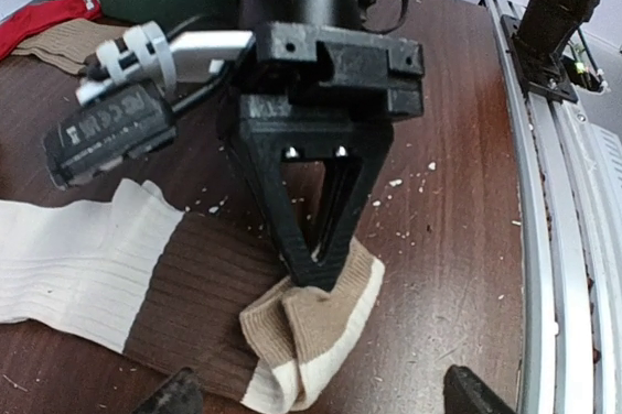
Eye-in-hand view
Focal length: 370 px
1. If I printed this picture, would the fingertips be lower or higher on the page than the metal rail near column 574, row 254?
lower
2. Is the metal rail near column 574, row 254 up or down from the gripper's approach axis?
down
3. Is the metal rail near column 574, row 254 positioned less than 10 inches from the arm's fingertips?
yes
